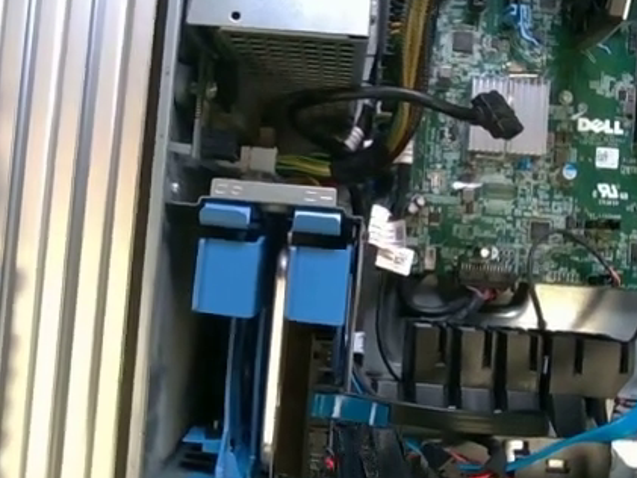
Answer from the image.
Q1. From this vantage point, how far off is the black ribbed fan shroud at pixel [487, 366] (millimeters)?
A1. 269 mm.

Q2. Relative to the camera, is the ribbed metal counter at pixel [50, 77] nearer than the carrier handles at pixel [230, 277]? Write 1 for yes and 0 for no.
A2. 0

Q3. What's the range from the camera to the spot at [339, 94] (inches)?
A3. 10.3 in.

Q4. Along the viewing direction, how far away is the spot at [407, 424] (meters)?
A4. 0.200 m.

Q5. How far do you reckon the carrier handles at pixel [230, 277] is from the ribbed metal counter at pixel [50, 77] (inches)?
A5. 9.7 in.

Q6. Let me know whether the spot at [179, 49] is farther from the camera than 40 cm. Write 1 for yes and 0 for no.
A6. 0

